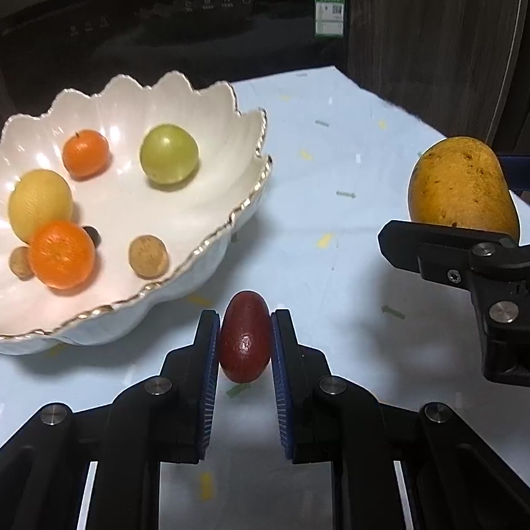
Suppose the yellow citrus stays put and the green fruit @ (170, 154) gets nudged toward it. Seen from the camera, does the green fruit @ (170, 154) slide right or left?
Answer:
left
Does moving the yellow citrus leftward, as the camera sees it, eat into the gap between it and the green fruit @ (170, 154)?
Answer:
no
Pulled directly away from the camera, would the small dark red fruit @ (246, 344) lead the way ahead of the green fruit @ (170, 154)?
Answer:
no
